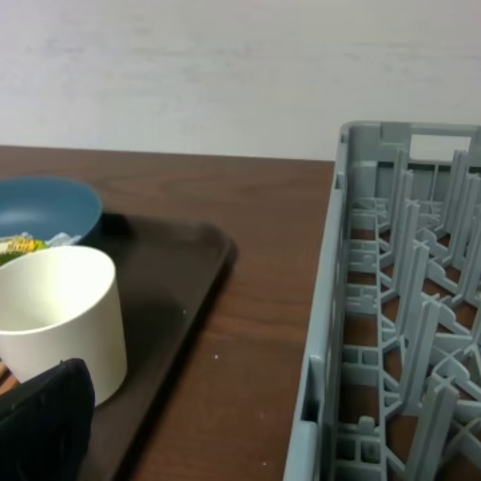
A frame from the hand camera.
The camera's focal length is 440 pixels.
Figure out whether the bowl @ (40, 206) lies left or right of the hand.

Left.

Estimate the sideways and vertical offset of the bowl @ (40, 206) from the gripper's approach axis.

Left 26.1 cm / down 8.0 cm.

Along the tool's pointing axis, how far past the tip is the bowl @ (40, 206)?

33.6 cm.

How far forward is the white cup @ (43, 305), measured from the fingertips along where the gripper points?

15.6 cm.

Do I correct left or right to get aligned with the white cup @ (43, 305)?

Left.

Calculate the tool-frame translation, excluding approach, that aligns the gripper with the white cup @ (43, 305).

Left 16.0 cm / down 8.0 cm.

